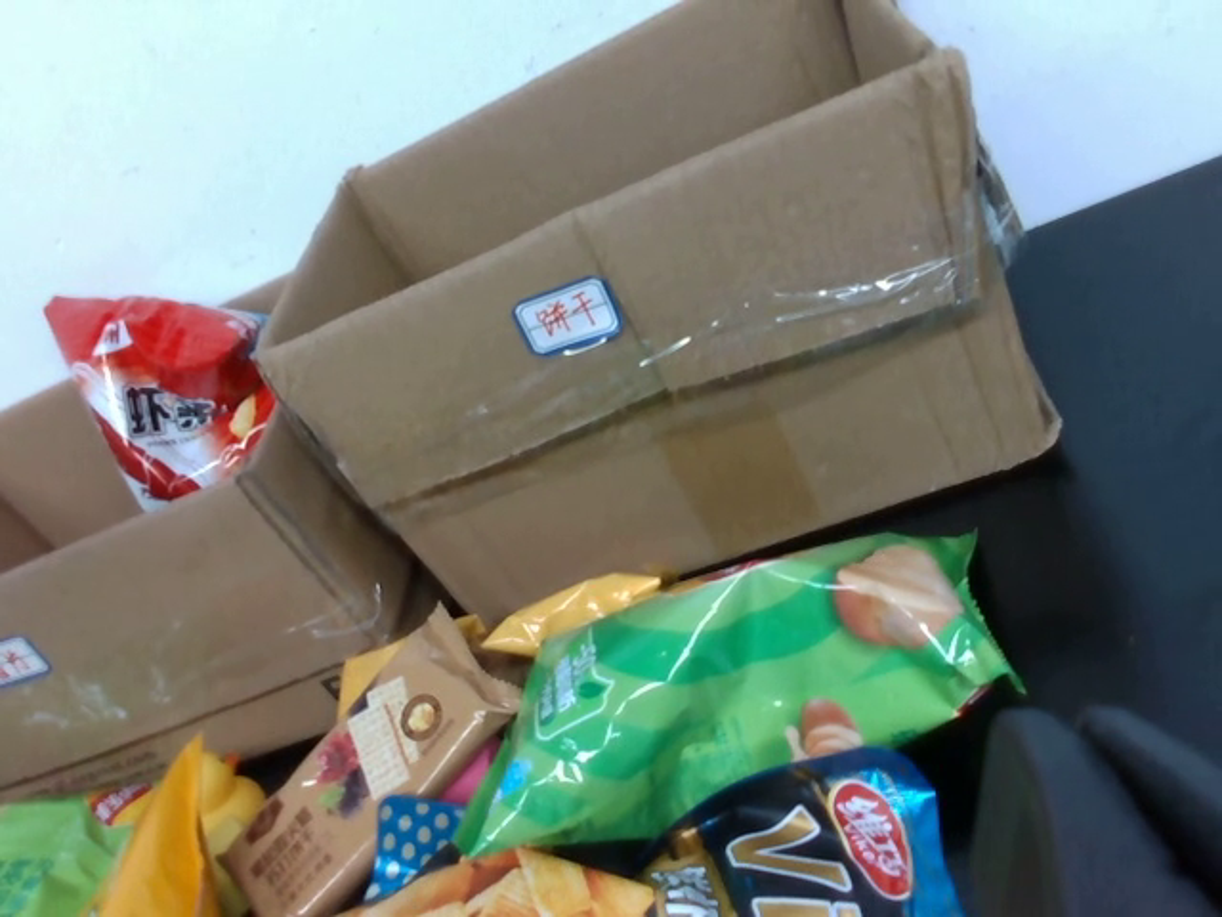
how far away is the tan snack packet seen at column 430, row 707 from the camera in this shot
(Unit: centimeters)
45.5 centimeters
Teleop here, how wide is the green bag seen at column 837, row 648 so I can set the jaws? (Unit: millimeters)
63 millimeters
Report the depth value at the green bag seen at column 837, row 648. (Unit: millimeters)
369 millimeters
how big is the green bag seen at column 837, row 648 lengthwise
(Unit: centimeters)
17.3 centimeters
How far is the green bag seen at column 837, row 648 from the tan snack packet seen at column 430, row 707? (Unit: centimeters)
17.1 centimeters
